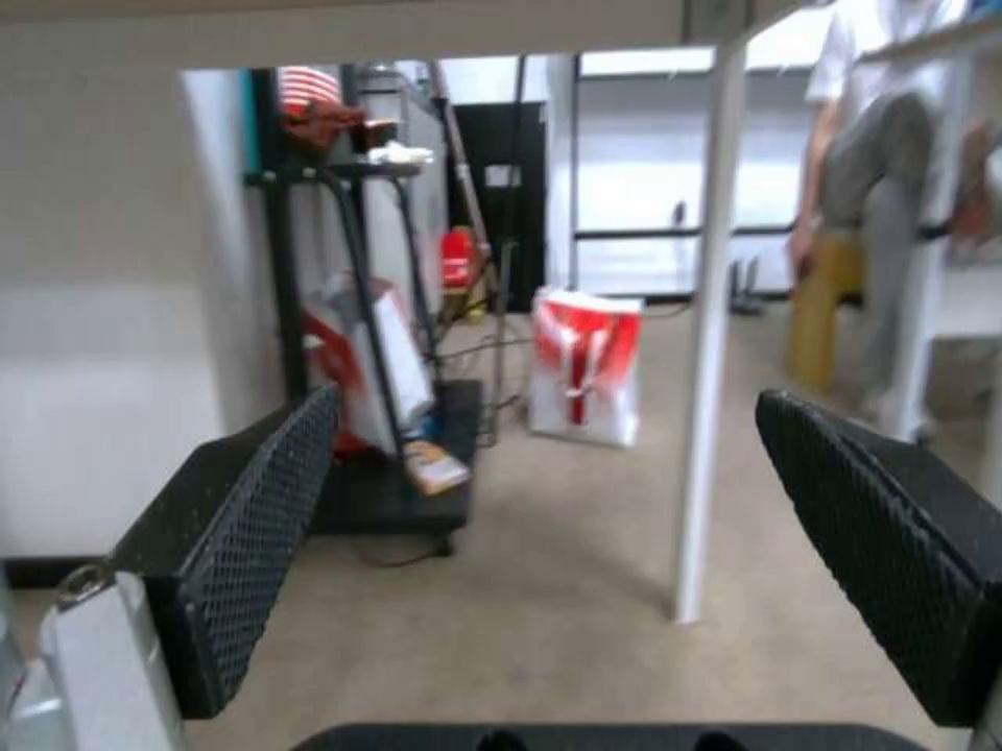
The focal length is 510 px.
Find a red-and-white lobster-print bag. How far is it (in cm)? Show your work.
Location: (586, 335)
Endpoints: (532, 365), (636, 369)
Apparent size = sqrt((636 - 532)^2 + (369 - 365)^2) = 104 px
Real size: about 28.3 cm
Depth = focal length * real size / apparent size = 510 * 28.3 / 104 = 138.8 cm
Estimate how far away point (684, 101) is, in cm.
271.0
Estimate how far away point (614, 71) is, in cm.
237.4
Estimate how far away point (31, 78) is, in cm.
76.7
